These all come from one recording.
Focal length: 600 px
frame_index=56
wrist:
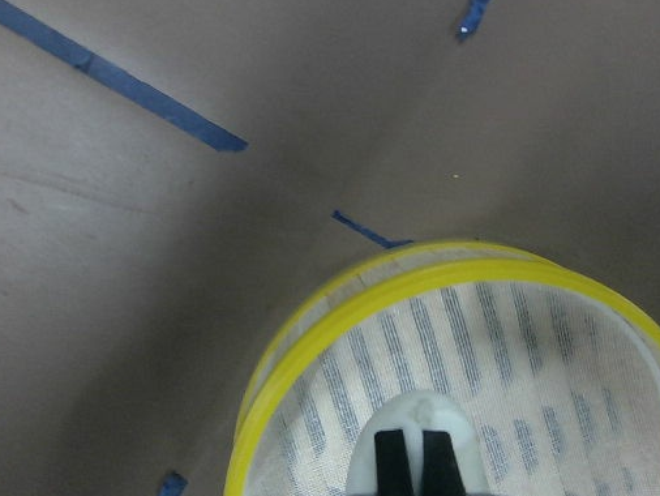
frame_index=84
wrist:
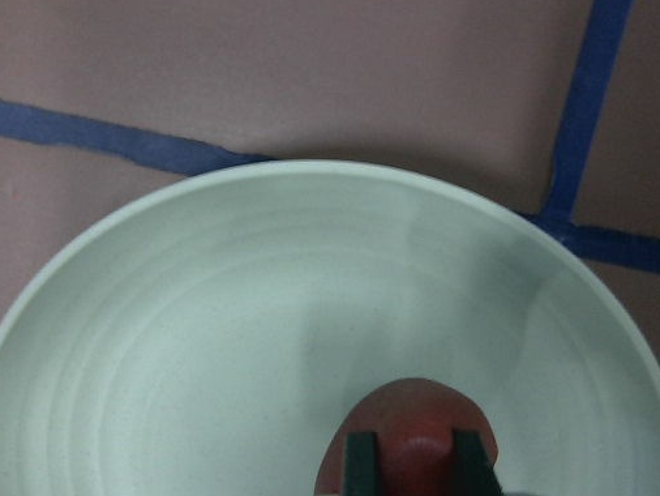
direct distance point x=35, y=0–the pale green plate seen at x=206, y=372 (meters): 0.113
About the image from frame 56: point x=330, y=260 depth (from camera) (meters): 0.298
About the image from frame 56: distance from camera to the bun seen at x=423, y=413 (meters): 0.166
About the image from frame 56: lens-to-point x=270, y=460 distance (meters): 0.223
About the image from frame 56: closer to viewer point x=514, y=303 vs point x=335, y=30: point x=514, y=303
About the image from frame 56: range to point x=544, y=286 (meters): 0.238
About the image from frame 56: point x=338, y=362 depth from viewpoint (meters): 0.234
